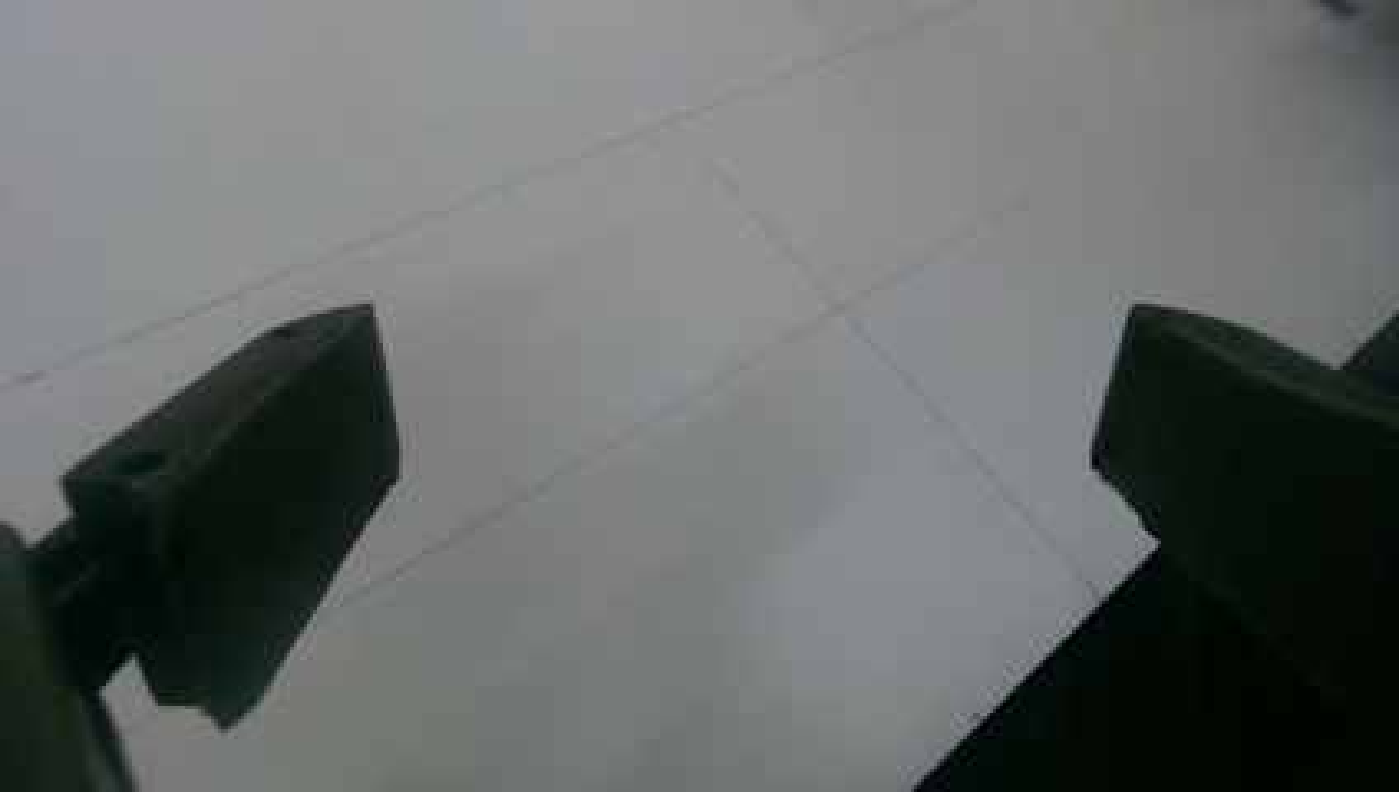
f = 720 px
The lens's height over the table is 0.175 m.
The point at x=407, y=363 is 0.000 m above the table.
